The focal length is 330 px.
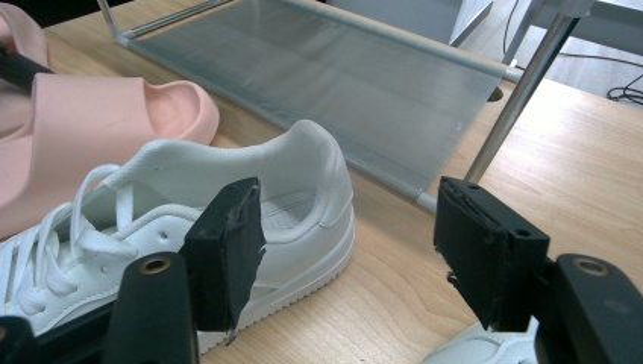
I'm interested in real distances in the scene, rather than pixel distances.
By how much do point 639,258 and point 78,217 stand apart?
0.382 metres

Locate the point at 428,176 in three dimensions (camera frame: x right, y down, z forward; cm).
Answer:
(9.8, -0.4, 30.1)

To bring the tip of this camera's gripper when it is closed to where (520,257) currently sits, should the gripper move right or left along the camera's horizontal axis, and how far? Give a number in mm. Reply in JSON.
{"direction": "right", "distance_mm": 33}

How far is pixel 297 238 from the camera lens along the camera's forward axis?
0.176 meters

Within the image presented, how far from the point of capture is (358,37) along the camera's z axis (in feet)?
1.552

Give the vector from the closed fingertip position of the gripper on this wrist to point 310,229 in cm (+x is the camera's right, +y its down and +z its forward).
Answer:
(-1.5, 2.0, 6.6)

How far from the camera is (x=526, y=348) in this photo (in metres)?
0.146

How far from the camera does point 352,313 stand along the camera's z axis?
0.222 metres

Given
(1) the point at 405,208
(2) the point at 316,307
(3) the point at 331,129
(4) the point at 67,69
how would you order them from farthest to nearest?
1. (4) the point at 67,69
2. (3) the point at 331,129
3. (1) the point at 405,208
4. (2) the point at 316,307

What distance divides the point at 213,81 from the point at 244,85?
1.55 inches

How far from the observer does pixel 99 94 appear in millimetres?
260

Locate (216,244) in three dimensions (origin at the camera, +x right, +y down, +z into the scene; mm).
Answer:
(-22, 13, 69)

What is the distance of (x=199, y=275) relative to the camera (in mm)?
70

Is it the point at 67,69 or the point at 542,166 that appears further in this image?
the point at 67,69

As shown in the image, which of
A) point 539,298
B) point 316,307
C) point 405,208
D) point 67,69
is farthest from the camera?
point 67,69

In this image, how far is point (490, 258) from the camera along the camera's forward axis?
75mm

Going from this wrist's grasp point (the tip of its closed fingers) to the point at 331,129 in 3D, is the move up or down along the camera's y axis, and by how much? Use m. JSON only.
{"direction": "up", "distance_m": 0.060}

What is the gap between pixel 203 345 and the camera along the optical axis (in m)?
0.197

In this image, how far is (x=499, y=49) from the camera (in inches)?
71.71

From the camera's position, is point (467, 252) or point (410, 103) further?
point (410, 103)

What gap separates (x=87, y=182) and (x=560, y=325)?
19.0cm

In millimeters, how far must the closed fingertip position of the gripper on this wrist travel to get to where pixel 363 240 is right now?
153

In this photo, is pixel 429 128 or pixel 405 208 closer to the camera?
pixel 405 208

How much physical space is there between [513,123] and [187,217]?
0.188 metres

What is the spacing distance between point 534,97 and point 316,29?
1.004 feet

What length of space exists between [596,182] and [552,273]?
0.323 m

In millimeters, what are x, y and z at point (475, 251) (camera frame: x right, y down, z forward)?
(38, 17, 80)
